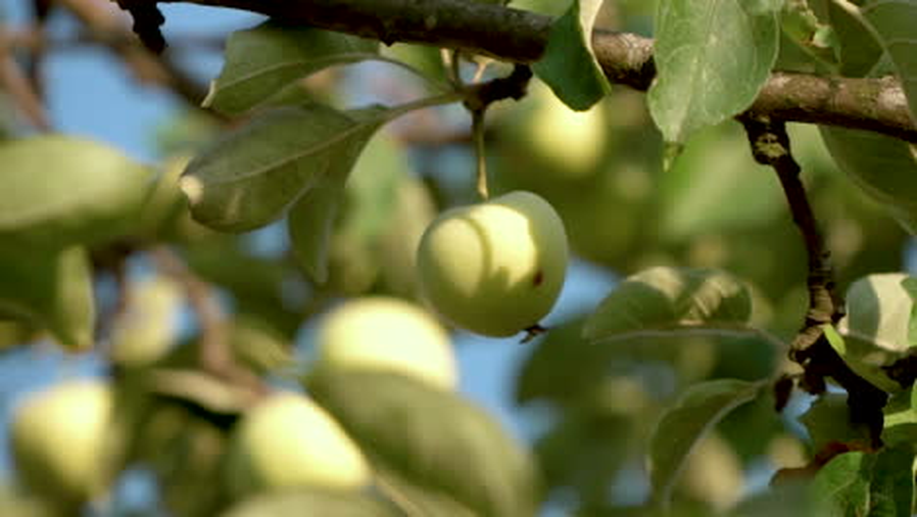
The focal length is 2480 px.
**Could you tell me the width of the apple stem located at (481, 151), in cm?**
0.3

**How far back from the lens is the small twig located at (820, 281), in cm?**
75.0

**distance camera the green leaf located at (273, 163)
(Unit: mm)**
773

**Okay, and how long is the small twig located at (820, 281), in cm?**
10.3

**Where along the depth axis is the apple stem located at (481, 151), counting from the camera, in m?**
0.808

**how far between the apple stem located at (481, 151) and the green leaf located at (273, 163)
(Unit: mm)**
74

